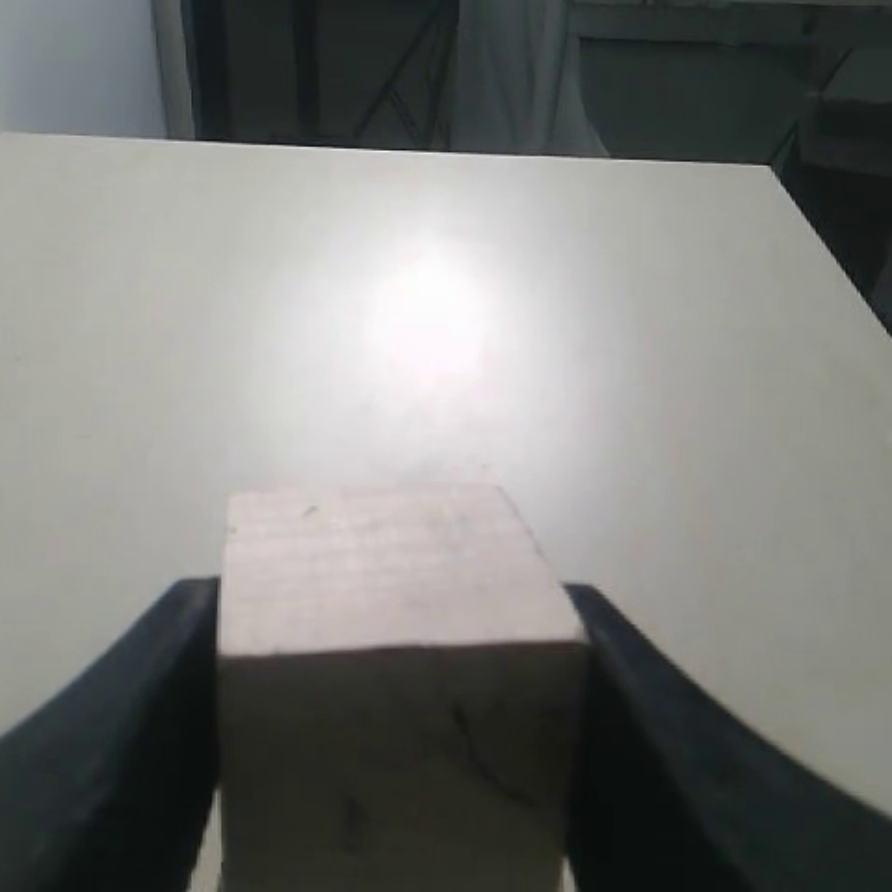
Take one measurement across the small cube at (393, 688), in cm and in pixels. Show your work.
Physical span ≈ 3.9 cm
Opposite edges: (218, 688), (582, 688)
Span in pixels = 582 - 218 = 364 px
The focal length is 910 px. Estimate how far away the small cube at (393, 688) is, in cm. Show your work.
Distance from the camera = focal length · physical span / span in pixels = 910 · 3.9 / 364 = 9.8 cm
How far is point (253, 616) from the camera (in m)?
0.101
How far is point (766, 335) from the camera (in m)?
0.601
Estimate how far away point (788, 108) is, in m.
2.134
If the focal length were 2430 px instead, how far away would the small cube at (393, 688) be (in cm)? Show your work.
Distance from the camera = focal length · physical span / span in pixels = 2430 · 3.9 / 364 = 26.0 cm
